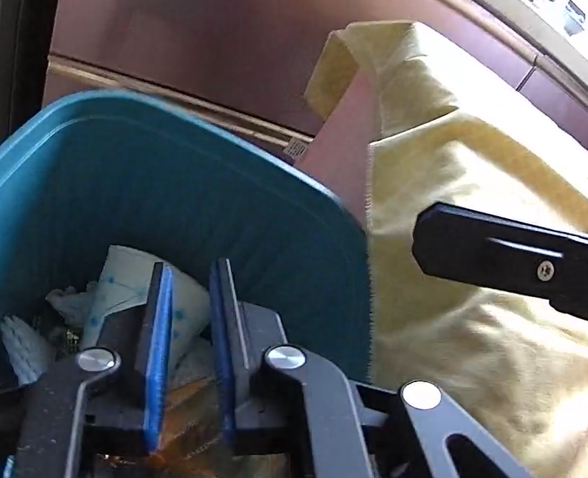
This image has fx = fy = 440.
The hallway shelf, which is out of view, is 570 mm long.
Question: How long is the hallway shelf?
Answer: The hallway shelf is 570 mm long.

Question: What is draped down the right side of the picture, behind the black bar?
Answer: It is a piece of yellowish cream fabric.

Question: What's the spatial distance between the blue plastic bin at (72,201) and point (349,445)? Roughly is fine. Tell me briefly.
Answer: Roughly 21 cm in a straight line.

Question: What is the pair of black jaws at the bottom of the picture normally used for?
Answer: They are used for gripping and picking up objects.

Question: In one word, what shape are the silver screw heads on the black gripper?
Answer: Round

